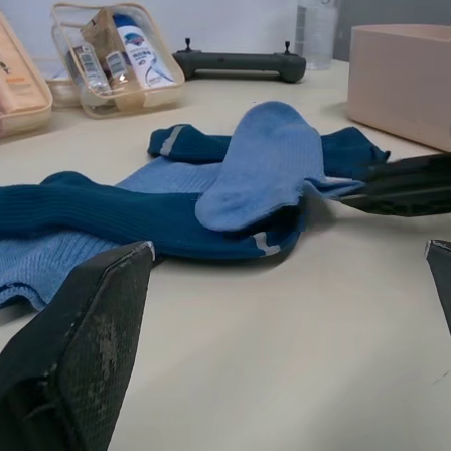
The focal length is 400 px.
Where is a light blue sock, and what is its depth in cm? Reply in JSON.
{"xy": [272, 164], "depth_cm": 30.1}
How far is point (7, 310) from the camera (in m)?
0.183
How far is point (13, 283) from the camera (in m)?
0.172
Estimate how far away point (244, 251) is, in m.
0.207
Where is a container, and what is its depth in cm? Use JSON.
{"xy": [122, 68], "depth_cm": 46.3}
